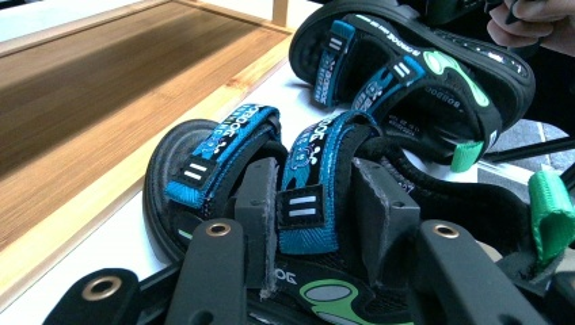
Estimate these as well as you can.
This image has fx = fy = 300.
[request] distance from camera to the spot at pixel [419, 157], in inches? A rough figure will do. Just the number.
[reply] 9
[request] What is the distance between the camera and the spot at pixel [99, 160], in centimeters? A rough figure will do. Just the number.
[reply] 19
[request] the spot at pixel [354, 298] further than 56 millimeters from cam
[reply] yes
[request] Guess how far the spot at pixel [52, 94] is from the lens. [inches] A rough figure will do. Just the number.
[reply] 9
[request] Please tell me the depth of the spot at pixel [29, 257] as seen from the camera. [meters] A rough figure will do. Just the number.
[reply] 0.14
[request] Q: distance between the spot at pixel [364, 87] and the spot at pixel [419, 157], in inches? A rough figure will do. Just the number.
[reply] 3
